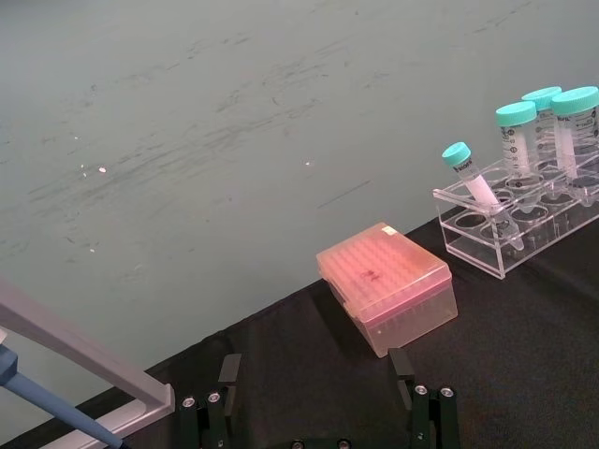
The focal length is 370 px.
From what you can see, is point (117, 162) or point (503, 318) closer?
point (503, 318)

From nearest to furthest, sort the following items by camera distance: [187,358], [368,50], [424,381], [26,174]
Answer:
[424,381]
[187,358]
[26,174]
[368,50]

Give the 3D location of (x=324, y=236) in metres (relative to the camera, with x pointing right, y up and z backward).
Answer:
(0.047, -0.035, -0.738)

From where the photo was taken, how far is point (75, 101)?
54.7 cm

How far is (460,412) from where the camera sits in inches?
9.50

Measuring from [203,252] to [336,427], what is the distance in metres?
0.467

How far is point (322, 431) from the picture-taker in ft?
0.873

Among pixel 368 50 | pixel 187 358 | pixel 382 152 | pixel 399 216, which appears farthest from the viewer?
pixel 399 216

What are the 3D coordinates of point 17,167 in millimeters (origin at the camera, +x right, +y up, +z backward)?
(-427, 77, -549)

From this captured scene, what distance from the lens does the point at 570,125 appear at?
32.7 centimetres

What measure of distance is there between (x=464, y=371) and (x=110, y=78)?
0.592 meters

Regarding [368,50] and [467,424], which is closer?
[467,424]

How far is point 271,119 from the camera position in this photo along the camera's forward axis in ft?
2.106

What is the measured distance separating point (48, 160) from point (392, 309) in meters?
0.555

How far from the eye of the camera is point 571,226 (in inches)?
14.05

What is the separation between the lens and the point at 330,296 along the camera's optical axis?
15.77 inches

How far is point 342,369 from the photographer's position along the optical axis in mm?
308

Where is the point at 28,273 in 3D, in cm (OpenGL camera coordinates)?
(-44.5, -9.0, -59.7)

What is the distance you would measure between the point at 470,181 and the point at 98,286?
610mm

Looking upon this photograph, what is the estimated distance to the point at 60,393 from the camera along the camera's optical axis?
0.673 meters

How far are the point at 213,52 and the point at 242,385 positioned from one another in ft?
1.618

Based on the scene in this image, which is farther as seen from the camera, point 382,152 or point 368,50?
point 382,152

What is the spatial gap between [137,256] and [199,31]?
1.270ft
